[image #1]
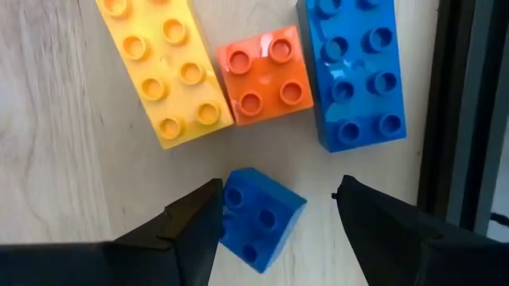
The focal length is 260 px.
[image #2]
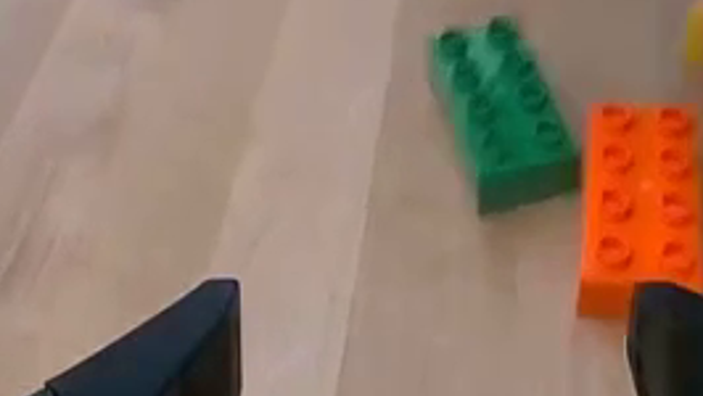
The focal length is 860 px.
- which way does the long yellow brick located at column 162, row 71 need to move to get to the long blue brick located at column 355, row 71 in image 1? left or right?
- Right.
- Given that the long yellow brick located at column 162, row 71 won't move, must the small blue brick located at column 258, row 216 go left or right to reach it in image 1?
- Left.
